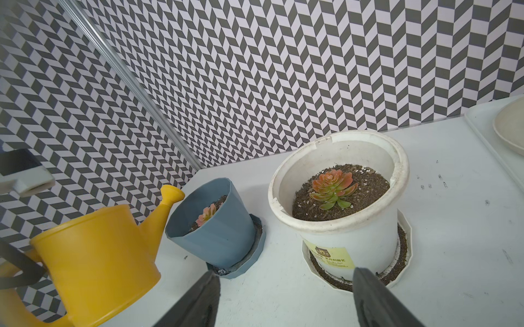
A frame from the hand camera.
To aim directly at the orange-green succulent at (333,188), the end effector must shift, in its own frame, down.
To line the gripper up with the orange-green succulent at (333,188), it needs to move 7.8 cm right.
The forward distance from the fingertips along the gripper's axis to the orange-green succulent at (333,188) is 14.5 cm.
